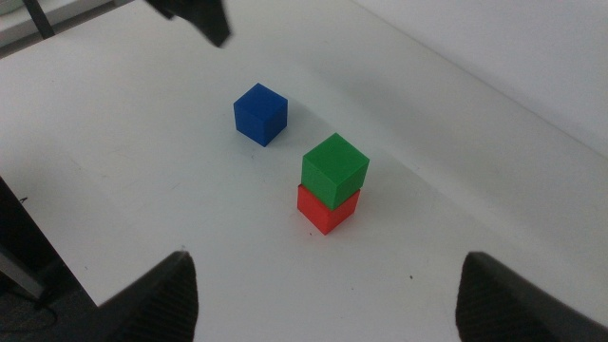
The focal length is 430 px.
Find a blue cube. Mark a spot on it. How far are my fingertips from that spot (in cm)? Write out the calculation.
Where the fingertips would meet: at (328, 284), depth ≈ 11.9 cm
Blue cube: at (260, 107), depth ≈ 53.8 cm
Ahead = object depth − fingertip depth = 53.8 − 11.9 = 41.9 cm
Right of the fingertips ≈ -6.1 cm
Down from the fingertips ≈ -11.0 cm
Distance = √(ahead² + right² + down²) = √(41.9² + (-6.1)² + (-11.0)²) = 43.7 cm
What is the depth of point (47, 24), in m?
0.666
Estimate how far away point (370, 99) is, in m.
0.632
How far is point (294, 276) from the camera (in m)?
0.477
